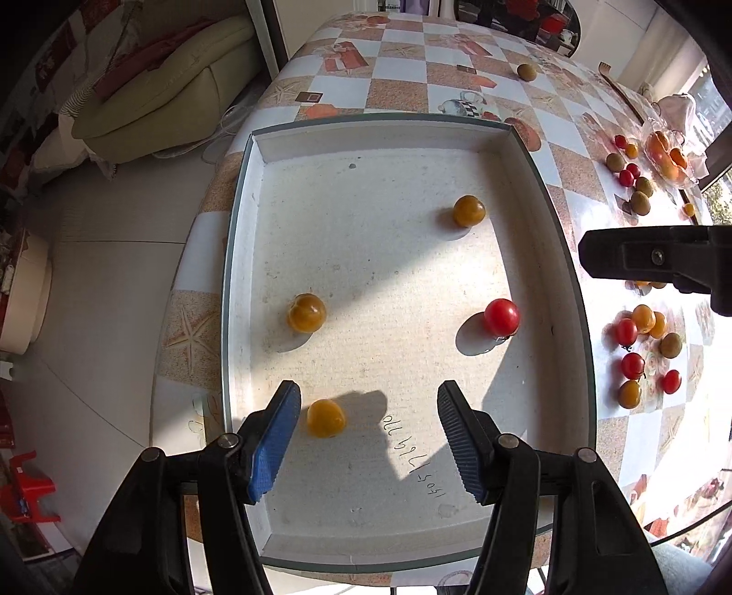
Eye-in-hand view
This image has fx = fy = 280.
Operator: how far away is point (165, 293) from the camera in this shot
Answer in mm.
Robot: 793 millimeters
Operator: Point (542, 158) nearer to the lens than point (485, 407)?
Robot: Nope
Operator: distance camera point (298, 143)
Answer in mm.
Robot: 187 millimeters
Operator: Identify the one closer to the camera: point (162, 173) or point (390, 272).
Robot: Point (390, 272)
